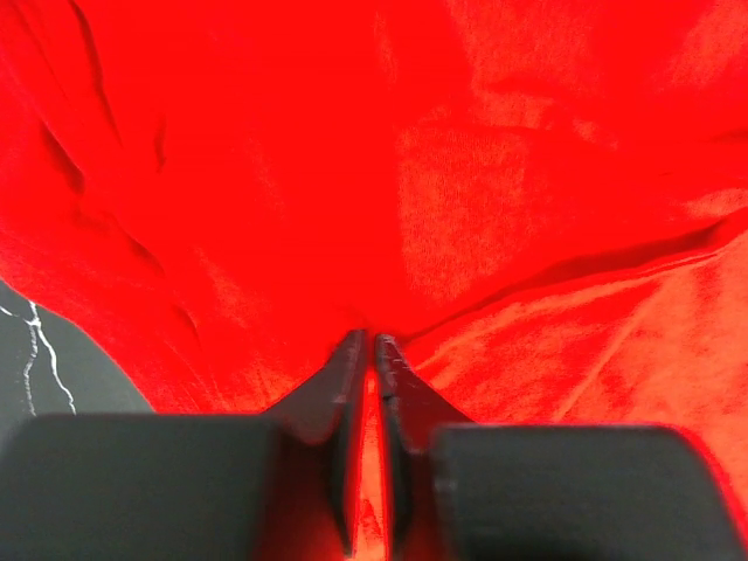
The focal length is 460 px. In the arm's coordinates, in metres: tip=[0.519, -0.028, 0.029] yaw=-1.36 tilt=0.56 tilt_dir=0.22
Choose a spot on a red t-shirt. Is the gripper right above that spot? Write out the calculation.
Red t-shirt: at (469, 177)
Spot straight below the gripper: (369, 343)
Gap right in the picture ≈ 0.030 m
Gap up in the picture ≈ 0.053 m
Picture right, in the arm's axes = (cos(yaw), sin(yaw)) = (cos(-1.36), sin(-1.36)) = (0.209, -0.978)
Picture up, in the arm's axes = (-sin(yaw), cos(yaw)) = (0.978, 0.209)
Move = gap right × picture right + gap up × picture up = 0.030 × (0.209, -0.978) + 0.053 × (0.978, 0.209) = (0.058, -0.018) m
Goal = tip + move = (0.519, -0.028) + (0.058, -0.018) = (0.577, -0.046) m
Length of the move = √(0.058² + (-0.018)²) = 0.061 m
Lined up (within 0.02 m)? 0.061 ≥ 0.02, so no
